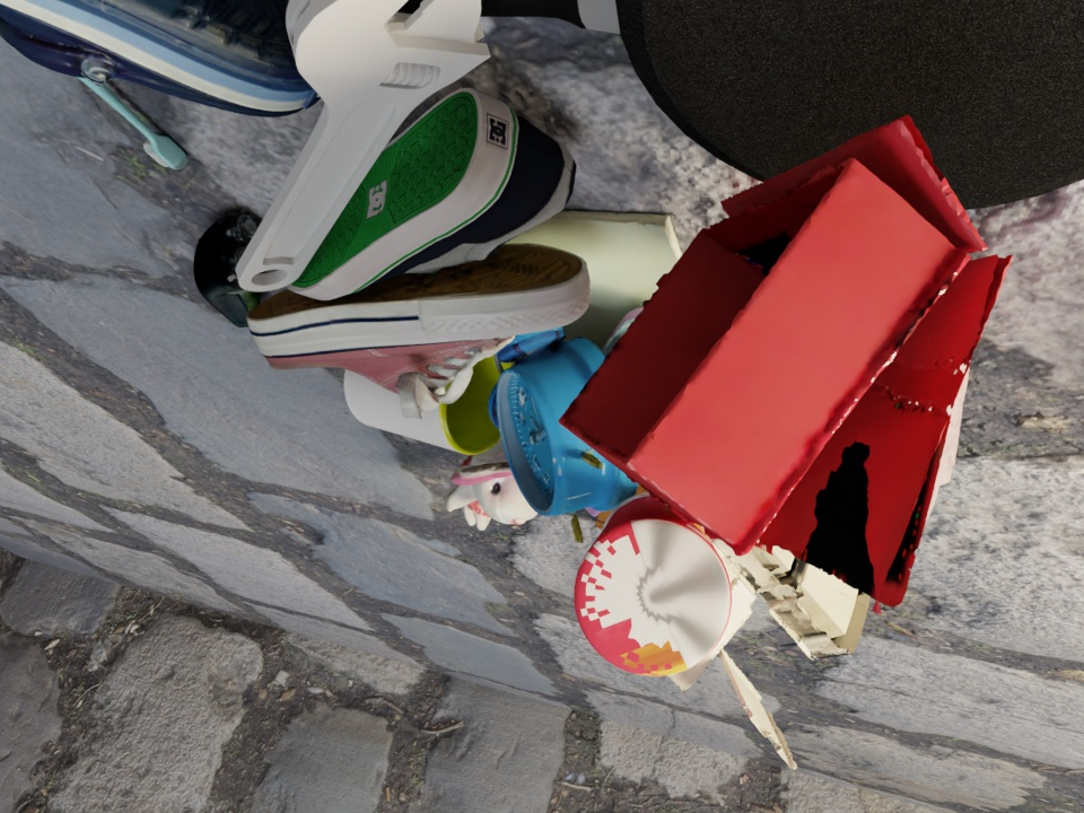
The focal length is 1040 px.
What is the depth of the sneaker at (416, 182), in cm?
59.1
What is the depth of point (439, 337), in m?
0.598
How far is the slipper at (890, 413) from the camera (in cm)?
63.8
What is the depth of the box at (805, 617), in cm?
70.2
